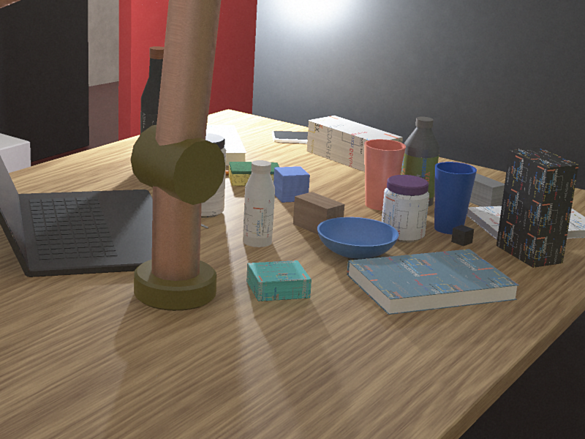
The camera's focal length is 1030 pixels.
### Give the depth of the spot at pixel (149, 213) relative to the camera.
The camera is 169 cm from the spot at pixel (149, 213).

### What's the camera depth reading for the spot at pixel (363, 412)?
Around 116 cm.

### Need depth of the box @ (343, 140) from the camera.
The depth is 204 cm.

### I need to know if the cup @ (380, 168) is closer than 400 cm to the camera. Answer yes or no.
yes

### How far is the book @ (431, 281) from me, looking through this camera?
Its depth is about 147 cm.

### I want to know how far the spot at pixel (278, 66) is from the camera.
Maybe 245 cm.

